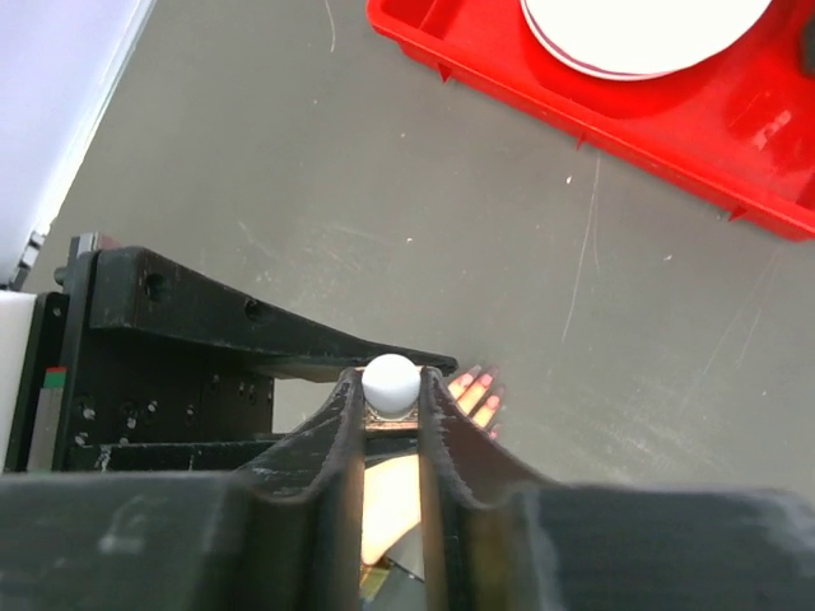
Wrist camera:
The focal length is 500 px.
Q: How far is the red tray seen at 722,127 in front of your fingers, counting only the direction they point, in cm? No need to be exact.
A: 33 centimeters
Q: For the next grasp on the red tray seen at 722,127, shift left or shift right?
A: Right
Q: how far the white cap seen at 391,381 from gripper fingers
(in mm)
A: 21 millimeters
